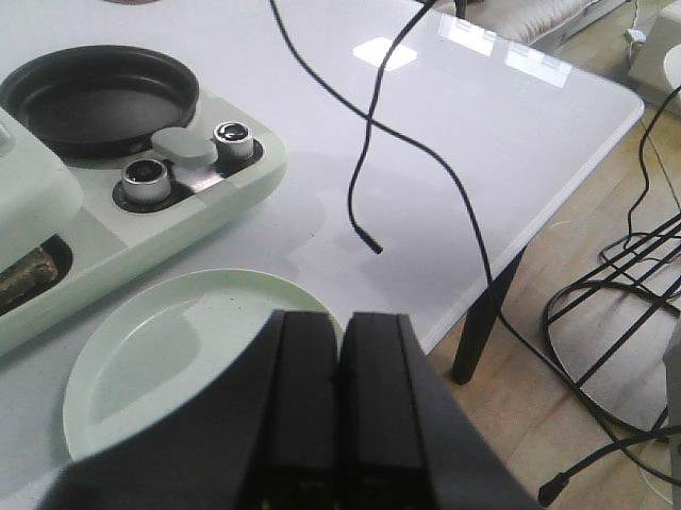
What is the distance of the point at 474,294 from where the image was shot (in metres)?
0.451

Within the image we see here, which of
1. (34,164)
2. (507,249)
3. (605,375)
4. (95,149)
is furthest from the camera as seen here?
(605,375)

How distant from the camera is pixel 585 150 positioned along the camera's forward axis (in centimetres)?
63.0

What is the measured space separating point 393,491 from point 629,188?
2173 millimetres

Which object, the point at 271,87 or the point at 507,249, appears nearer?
the point at 507,249

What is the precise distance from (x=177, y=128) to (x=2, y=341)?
0.630 feet

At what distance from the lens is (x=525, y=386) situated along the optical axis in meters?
1.318

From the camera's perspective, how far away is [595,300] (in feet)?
5.052

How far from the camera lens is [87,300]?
14.30 inches

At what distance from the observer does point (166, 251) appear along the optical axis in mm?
397

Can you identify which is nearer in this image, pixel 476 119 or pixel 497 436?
pixel 476 119

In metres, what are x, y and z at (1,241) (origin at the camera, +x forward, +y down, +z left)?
(0.289, 0.006, 0.186)

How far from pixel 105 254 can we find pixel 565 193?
45.7 cm

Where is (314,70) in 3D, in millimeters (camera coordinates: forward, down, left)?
(696, -214, 36)

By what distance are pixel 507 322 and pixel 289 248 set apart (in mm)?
1119

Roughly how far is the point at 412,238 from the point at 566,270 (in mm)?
1297

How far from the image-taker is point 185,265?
17.19 inches

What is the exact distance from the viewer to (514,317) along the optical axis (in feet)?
4.830

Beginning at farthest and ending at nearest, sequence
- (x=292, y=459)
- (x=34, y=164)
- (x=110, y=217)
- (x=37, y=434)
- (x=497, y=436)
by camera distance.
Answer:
(x=497, y=436)
(x=110, y=217)
(x=37, y=434)
(x=34, y=164)
(x=292, y=459)

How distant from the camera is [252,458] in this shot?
0.067 metres

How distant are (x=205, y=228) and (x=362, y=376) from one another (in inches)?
13.80

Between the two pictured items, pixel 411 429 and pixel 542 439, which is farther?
pixel 542 439

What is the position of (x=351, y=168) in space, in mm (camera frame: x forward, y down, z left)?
(554, -67, -11)
